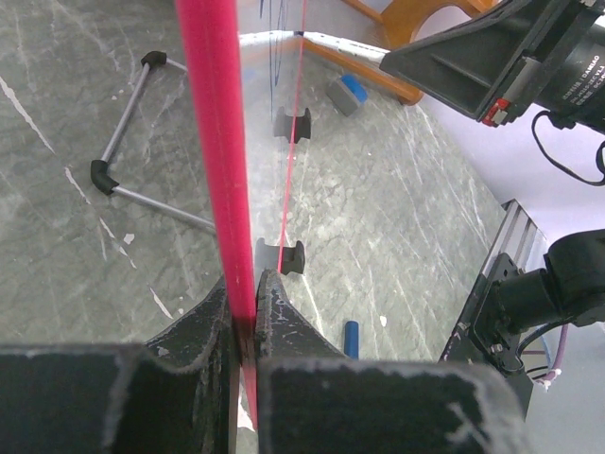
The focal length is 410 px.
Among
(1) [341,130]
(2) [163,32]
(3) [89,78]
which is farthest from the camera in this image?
(1) [341,130]

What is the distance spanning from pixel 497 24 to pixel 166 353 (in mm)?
295

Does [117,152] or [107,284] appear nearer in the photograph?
[107,284]

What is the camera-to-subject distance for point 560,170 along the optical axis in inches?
27.70

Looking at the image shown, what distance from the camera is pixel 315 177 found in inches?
16.77

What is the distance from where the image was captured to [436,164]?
0.627 metres

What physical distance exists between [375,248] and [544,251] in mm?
448

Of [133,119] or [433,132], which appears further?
[433,132]

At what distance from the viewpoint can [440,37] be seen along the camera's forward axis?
292 mm

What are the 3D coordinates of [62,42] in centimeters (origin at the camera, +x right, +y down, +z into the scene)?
(-18.7, -14.4, 30.3)

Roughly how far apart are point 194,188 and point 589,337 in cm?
69.1

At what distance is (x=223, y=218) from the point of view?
75 millimetres

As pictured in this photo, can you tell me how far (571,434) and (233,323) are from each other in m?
0.580

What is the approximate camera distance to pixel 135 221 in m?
0.276

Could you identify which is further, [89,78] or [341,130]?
[341,130]

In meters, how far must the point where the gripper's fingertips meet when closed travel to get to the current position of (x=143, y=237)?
0.156

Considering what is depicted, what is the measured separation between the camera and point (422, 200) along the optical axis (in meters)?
0.547

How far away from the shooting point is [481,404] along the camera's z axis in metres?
0.034

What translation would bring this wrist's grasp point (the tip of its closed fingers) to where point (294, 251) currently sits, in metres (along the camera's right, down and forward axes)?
(0.011, 0.002, 0.191)

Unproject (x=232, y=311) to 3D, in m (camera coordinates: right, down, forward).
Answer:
(-0.018, 0.021, 0.101)

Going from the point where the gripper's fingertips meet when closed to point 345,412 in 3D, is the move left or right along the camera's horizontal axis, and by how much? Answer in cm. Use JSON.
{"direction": "right", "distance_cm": 2.2}

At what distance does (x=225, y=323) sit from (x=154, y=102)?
288 mm

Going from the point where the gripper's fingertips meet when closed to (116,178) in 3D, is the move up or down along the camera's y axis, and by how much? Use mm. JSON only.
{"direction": "up", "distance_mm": 53}

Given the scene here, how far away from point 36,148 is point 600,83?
36.9 cm

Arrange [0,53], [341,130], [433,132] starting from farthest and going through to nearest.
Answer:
[433,132] → [341,130] → [0,53]

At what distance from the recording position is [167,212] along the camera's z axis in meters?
0.296

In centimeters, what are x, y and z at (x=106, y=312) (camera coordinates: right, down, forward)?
(-11.9, 5.2, 23.8)
